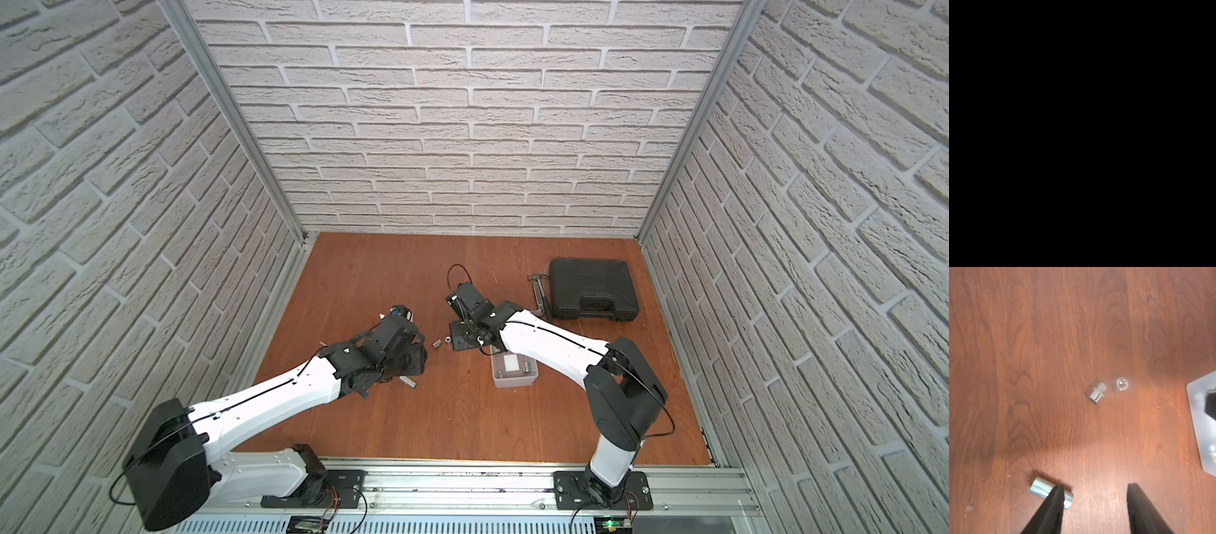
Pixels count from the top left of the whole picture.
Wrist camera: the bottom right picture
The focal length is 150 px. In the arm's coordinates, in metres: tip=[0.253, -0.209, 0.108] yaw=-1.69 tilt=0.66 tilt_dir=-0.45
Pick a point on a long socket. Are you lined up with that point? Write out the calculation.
Long socket: at (1040, 488)
Going straight down, the gripper lands at: (1078, 458)
Gap right in the image ~ -0.042 m
Gap up in the image ~ -0.025 m
Image right, in the arm's axes = (cos(yaw), sin(yaw)) = (cos(-1.69), sin(-1.69)) = (-0.119, -0.993)
Image up, in the arm's axes = (-sin(yaw), cos(yaw)) = (0.993, -0.119)
Move = gap right * image right + gap up * image up = -0.042 * (-0.119, -0.993) + (-0.025) * (0.993, -0.119) = (-0.020, 0.045) m
Goal = tip + move = (0.253, -0.209) + (-0.020, 0.045) = (0.233, -0.164) m
Length of the move = sqrt((-0.020)**2 + 0.045**2) = 0.049 m
Lined up (within 0.02 m)? 0.049 >= 0.02, so no
